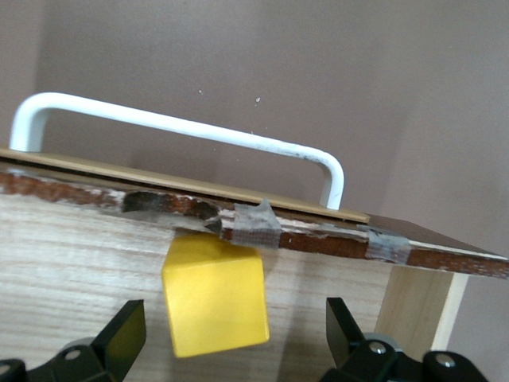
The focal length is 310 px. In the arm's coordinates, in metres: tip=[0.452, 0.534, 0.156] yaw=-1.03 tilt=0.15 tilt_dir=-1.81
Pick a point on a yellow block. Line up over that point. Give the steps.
Yellow block: at (212, 276)
Where the gripper would land: (236, 304)
Error right in the picture: about -0.010 m
Error up in the picture: about 0.027 m
Picture right, in the arm's axes = (cos(yaw), sin(yaw)) = (cos(-1.03), sin(-1.03)) = (0.515, -0.857)
Picture up, in the arm's axes = (-sin(yaw), cos(yaw)) = (0.857, 0.515)
Move = error right * picture right + error up * picture up = -0.010 * (0.515, -0.857) + 0.027 * (0.857, 0.515) = (0.018, 0.022) m
Target = tip + move = (0.452, 0.534) + (0.018, 0.022) = (0.470, 0.556) m
Distance to move = sqrt(0.018^2 + 0.022^2) = 0.028 m
Lined up before moving (within 0.02 m)? 0.028 >= 0.02, so no
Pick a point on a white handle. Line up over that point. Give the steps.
White handle: at (30, 117)
Where the gripper would land: (236, 304)
Error right in the picture: about -0.090 m
Error up in the picture: about 0.098 m
Picture right, in the arm's axes = (cos(yaw), sin(yaw)) = (cos(-1.03), sin(-1.03)) = (0.515, -0.857)
Picture up, in the arm's axes = (-sin(yaw), cos(yaw)) = (0.857, 0.515)
Move = error right * picture right + error up * picture up = -0.090 * (0.515, -0.857) + 0.098 * (0.857, 0.515) = (0.038, 0.128) m
Target = tip + move = (0.452, 0.534) + (0.038, 0.128) = (0.490, 0.662) m
Distance to move = sqrt(0.038^2 + 0.128^2) = 0.134 m
Lined up before moving (within 0.02 m)? 0.134 >= 0.02, so no
